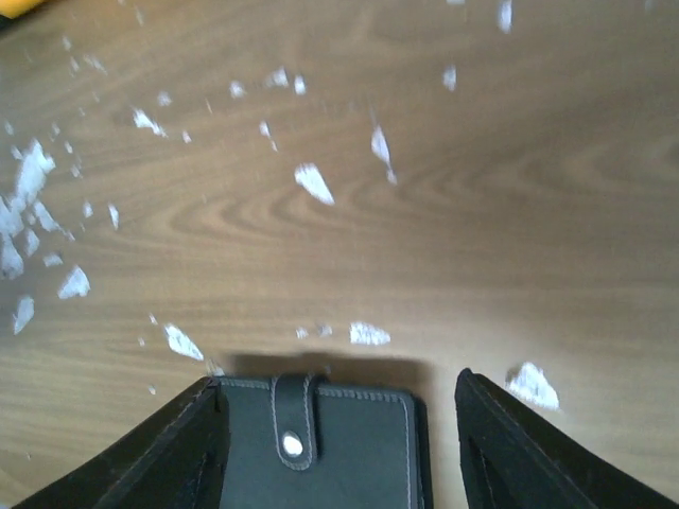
Q1. I'd like to know which is nearer the camera: the surface at (518,42) or the surface at (280,154).
A1. surface at (518,42)

Q2. Could you tell me how far apart the surface at (485,310) and the surface at (162,108) really are? (in meters) Digits only.
A2. 0.191

Q3. Compute the norm of the vector from the surface at (485,470) to the surface at (575,264). (in meters) Digits only.
A3. 0.091

Q4. How far is the surface at (575,264) from me, looking through this camera? (in meters) Digits only.
A4. 0.143

Q5. how far apart the surface at (320,122) and the surface at (280,154)
(in meters) Digits only.
A5. 0.024

Q6. The surface at (485,310) nearer to the lens than the surface at (320,122)?
A6. yep

Q7. Checking: how far is the surface at (485,470) from my camera right now? (in meters) Digits only.
A7. 0.080

